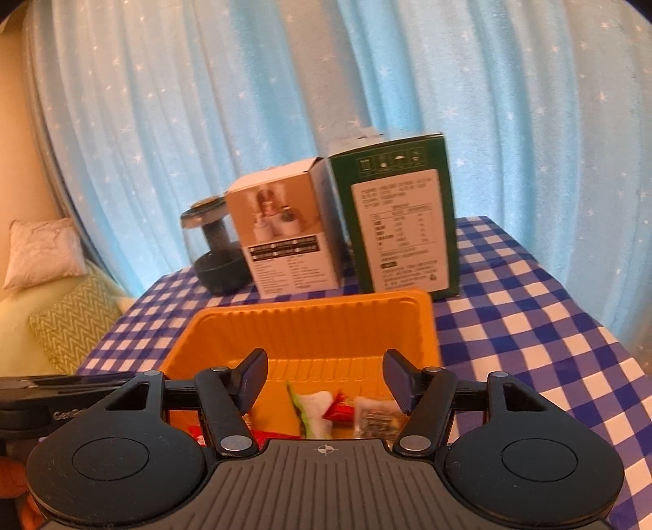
The camera is separated from the point at x=200, y=397 by 0.07 m.
In camera coordinates, the point at x=460, y=433 has a depth of 0.20 m.
From the lens, the point at x=357, y=430 is about 0.22 m away.
Between the point at x=357, y=430 and the point at x=379, y=371, the distance is 0.08 m.
Looking through the camera, the point at x=76, y=201 is about 1.01 m away.
Measured from the camera, the point at x=379, y=371 is 0.30 m away.
In the real scene, the point at x=401, y=516 and the point at x=460, y=433 are separated by 0.21 m, point to point.
